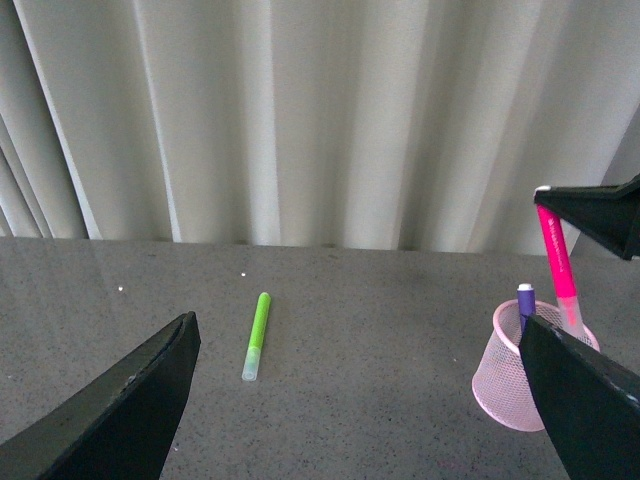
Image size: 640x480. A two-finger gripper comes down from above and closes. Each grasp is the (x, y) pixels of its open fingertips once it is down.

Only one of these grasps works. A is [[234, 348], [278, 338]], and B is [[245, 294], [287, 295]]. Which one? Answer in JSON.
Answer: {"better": "A", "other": "slips"}

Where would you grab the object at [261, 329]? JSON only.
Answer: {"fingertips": [[244, 330], [274, 331]]}

